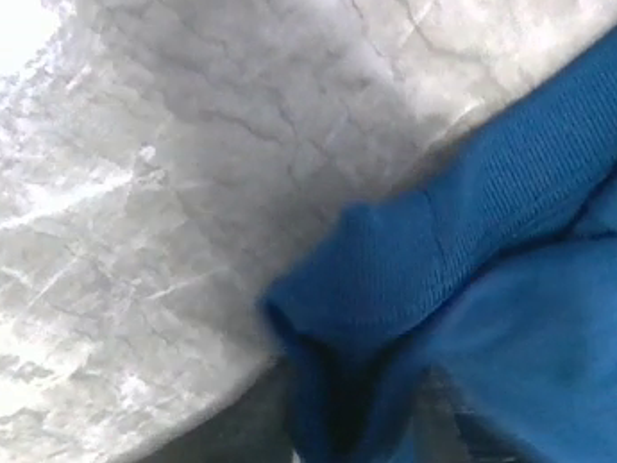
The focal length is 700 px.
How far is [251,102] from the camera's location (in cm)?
12.1

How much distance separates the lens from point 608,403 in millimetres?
149

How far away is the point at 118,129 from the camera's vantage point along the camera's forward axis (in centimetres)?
12.0

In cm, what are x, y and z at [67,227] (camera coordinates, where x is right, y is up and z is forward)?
(-4.2, 0.0, 12.7)

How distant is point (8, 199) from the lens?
0.12 m

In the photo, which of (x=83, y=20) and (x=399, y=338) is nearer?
(x=83, y=20)

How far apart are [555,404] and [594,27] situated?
80mm

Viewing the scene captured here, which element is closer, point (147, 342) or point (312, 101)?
point (312, 101)

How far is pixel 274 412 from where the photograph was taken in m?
0.11

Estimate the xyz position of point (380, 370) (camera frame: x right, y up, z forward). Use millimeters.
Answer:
(14, -28, 138)

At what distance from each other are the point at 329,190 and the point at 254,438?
53 millimetres

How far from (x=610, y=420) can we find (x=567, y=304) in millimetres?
37

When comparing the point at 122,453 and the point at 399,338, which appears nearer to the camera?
the point at 399,338

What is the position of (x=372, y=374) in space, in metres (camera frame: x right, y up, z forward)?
(0.013, -0.029, 0.138)

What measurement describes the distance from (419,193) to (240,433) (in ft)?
0.19

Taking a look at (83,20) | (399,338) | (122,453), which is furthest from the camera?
(122,453)

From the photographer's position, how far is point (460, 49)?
0.12 meters

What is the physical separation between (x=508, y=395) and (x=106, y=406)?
8.6cm

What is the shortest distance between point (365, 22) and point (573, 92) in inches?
1.58

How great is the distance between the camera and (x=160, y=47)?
11.4 centimetres

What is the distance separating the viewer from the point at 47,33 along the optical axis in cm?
11.1

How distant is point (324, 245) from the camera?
5.30 inches

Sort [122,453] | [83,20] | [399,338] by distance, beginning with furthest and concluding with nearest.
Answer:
1. [122,453]
2. [399,338]
3. [83,20]
